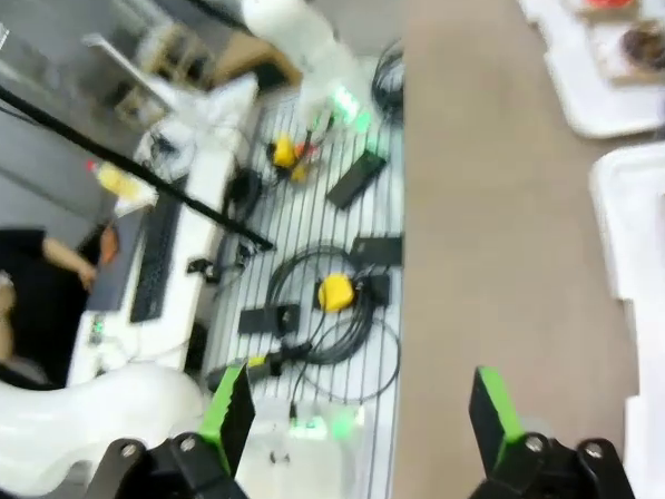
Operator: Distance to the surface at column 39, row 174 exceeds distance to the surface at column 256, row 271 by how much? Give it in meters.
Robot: 1.318 m
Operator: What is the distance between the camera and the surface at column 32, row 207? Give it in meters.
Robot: 2.141 m
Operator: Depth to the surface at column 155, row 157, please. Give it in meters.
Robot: 1.223 m
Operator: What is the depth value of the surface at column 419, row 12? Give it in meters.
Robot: 0.739 m
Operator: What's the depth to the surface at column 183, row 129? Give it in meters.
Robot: 1.191 m
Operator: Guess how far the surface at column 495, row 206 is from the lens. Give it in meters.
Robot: 0.485 m
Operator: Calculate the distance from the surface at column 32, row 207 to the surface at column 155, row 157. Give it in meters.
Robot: 1.664 m
